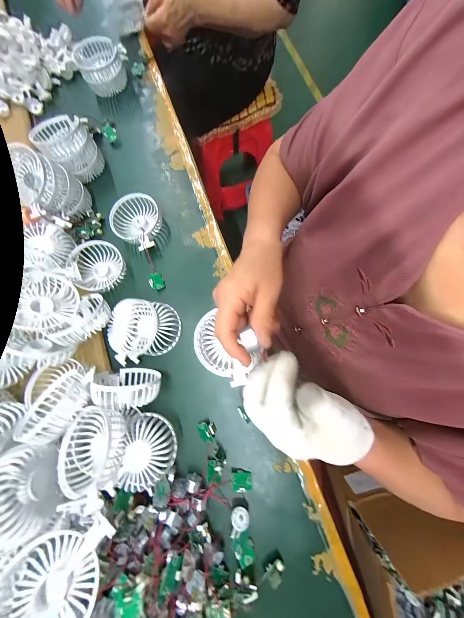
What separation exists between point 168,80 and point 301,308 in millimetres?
870

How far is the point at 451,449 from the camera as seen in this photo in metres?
0.18

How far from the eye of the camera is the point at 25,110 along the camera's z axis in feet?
1.58

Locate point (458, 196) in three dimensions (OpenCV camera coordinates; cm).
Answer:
(14.5, -7.2, 13.4)

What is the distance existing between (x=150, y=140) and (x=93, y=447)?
1.875ft

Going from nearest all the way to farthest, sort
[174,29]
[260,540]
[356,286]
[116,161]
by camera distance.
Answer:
[356,286] → [260,540] → [116,161] → [174,29]

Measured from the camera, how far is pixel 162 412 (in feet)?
1.11

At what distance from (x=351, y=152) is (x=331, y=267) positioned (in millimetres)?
100

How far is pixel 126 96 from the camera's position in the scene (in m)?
0.49

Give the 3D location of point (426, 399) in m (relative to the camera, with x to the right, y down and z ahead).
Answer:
(0.170, 0.079, 0.183)

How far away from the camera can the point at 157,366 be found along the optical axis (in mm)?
365

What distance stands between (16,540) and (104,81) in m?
0.77

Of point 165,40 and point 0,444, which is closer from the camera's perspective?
point 0,444

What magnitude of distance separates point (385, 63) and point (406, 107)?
1.68 inches

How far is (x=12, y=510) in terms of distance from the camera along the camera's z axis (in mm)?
210

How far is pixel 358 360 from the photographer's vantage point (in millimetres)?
227

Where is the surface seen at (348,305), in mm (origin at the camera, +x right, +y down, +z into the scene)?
(123, -4, 221)

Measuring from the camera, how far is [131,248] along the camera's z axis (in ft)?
1.31

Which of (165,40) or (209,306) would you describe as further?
(165,40)

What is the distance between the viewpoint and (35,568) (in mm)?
218

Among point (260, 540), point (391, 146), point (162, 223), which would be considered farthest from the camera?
point (162, 223)

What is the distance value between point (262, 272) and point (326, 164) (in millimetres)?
126

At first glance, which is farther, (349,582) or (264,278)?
(349,582)
